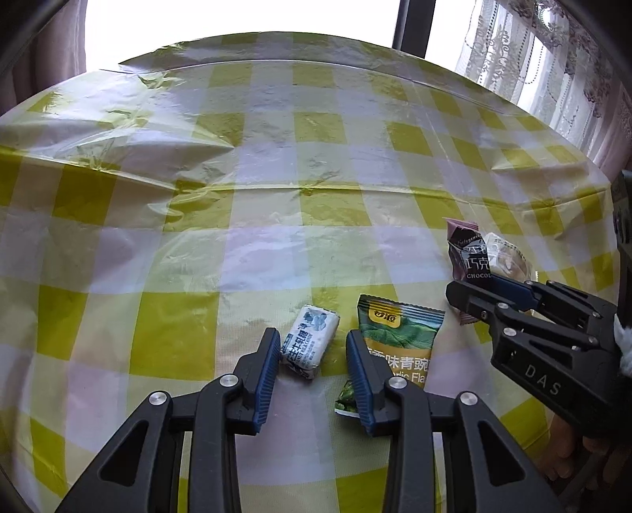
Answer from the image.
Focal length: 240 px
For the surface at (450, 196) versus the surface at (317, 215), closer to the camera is the surface at (317, 215).
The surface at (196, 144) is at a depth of 198 millimeters.
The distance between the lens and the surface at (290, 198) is 196 millimeters.
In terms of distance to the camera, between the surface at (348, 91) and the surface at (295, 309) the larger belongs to the surface at (348, 91).
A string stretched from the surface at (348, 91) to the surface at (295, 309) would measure 295 millimeters.
